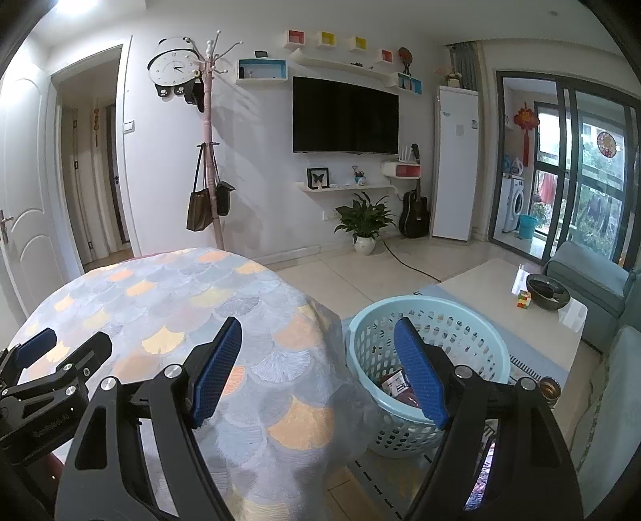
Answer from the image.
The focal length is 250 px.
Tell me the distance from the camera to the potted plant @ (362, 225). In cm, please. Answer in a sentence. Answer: The potted plant @ (362, 225) sits about 200.2 cm away.
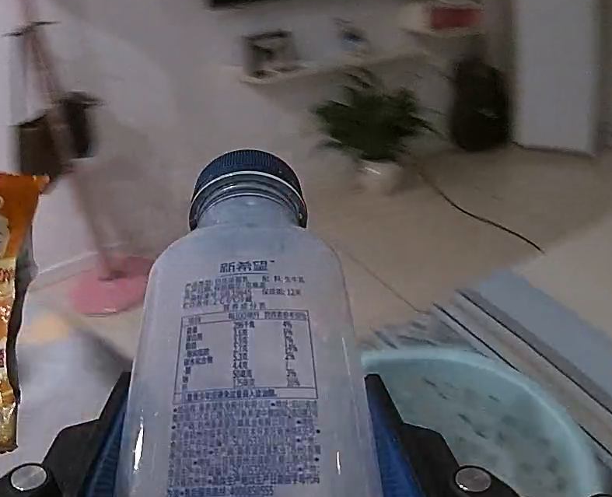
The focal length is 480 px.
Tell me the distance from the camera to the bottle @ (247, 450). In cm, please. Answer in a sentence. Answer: The bottle @ (247, 450) sits about 8.2 cm away.
